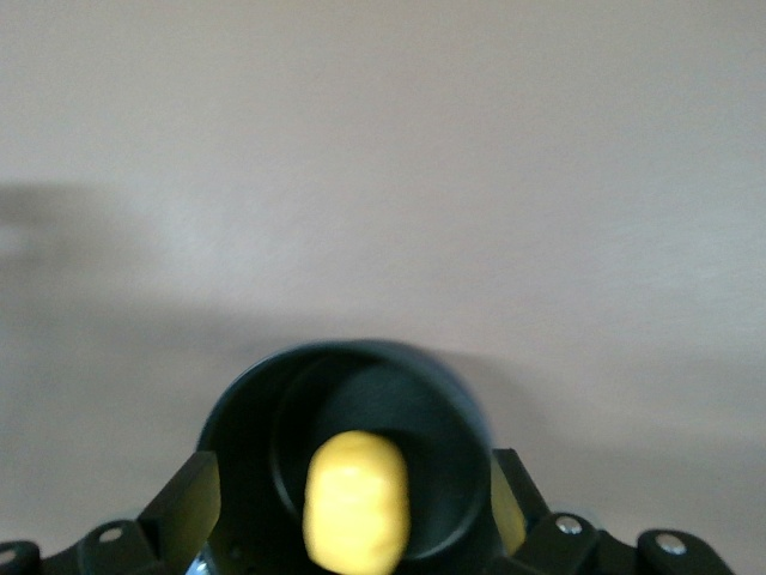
<question>The gripper must shift which way to line up with the pot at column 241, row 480, left or right?</question>
<answer>Left.</answer>
<question>Distance from the end of the fingers to the yellow potato, please. Answer in millimeters. Roughly is fine.</question>
<answer>119 mm.</answer>
<question>How far past the fingertips, in the pointing direction, is the pot? Answer in millimeters. Roughly is fine.</question>
<answer>116 mm.</answer>
